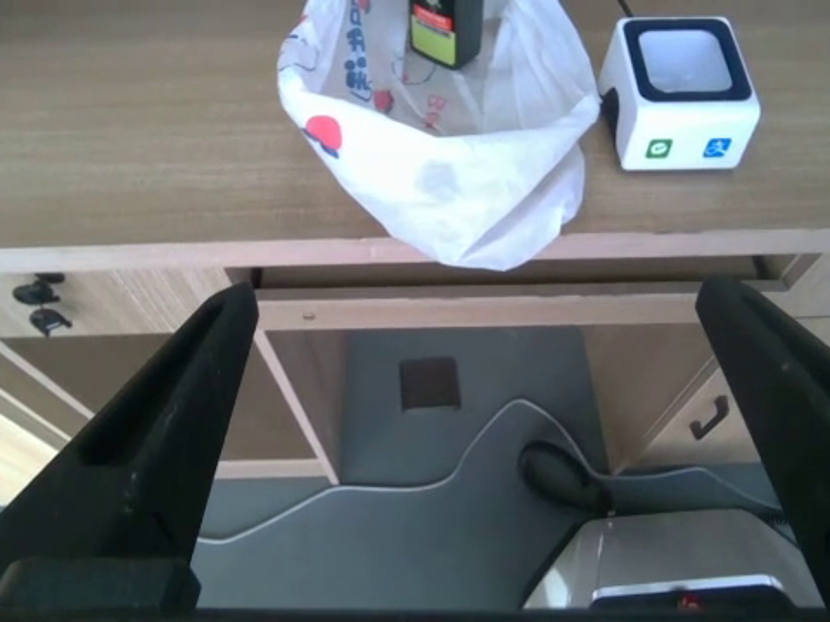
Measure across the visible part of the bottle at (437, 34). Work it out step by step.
Actual span ≈ 6.4 cm
Opposite edges: (410, 34), (481, 34)
Span in pixels = 481 - 410 = 71 px
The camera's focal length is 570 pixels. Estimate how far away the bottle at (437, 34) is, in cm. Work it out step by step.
Distance from the camera = focal length × actual span / span in pixels = 570 × 6.4 / 71 = 51.4 cm
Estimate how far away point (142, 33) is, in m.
0.562
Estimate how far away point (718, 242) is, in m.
0.429
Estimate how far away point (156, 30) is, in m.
0.564
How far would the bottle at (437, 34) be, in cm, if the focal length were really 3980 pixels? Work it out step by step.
Distance from the camera = focal length × actual span / span in pixels = 3980 × 6.4 / 71 = 358.8 cm
